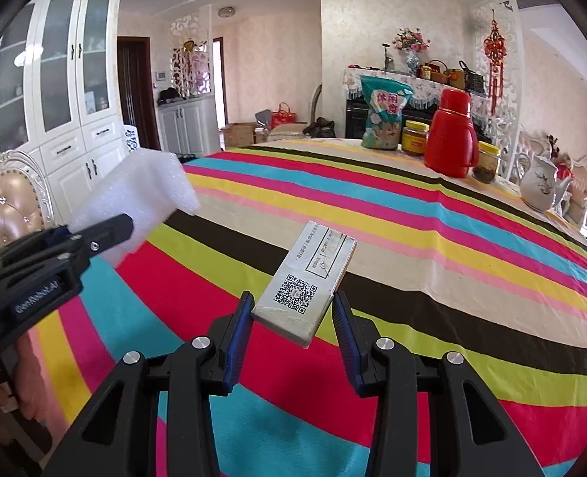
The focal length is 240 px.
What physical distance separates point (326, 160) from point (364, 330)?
52.3 cm

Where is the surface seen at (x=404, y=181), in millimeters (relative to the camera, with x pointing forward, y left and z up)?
(452, -233, 121)

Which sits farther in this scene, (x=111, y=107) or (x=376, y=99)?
(x=111, y=107)

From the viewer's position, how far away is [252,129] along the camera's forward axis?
364.0 centimetres

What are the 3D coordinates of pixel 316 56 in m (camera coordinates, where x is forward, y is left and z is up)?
(2.909, -0.357, 2.849)

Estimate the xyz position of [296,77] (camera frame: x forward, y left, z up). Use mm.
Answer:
(3197, -52, 2588)

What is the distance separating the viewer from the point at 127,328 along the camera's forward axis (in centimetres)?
17.6

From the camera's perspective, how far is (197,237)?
30.1 centimetres

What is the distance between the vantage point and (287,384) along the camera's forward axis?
14.8 centimetres

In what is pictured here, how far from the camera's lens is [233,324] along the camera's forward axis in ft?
0.289

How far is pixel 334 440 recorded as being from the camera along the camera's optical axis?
11.1 centimetres

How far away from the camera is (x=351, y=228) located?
312 mm

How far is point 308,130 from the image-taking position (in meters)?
2.243

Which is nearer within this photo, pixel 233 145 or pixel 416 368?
pixel 416 368

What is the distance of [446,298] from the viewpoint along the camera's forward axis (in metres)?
0.203

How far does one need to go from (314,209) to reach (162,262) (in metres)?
0.226

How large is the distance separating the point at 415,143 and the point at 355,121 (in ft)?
5.148

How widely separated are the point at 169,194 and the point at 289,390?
0.531 ft

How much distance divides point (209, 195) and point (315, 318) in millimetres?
362

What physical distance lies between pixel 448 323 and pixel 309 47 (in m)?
4.077

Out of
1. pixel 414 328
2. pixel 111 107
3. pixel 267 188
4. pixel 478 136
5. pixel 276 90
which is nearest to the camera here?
pixel 414 328

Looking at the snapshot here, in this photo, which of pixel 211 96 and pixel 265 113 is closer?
pixel 211 96

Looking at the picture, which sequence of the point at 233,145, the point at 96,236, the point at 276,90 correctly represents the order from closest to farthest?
the point at 96,236 < the point at 276,90 < the point at 233,145
